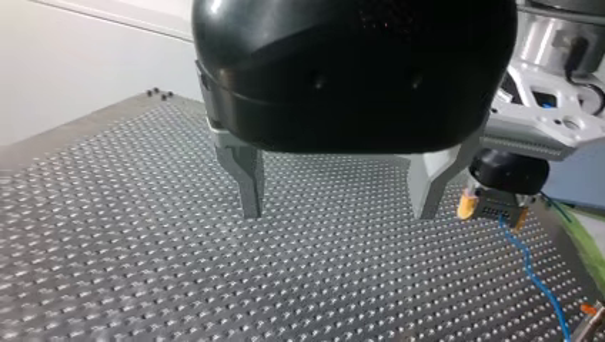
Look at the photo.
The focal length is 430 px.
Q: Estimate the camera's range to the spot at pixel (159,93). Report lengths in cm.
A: 89 centimetres
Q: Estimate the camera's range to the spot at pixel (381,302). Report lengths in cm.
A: 45 centimetres
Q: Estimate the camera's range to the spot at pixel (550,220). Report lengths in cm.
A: 75 centimetres
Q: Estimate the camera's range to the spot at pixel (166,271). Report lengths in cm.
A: 42 centimetres
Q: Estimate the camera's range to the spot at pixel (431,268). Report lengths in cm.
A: 53 centimetres
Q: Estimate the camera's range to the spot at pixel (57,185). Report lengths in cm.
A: 51 centimetres
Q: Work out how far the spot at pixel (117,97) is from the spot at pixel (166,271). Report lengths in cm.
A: 119 centimetres
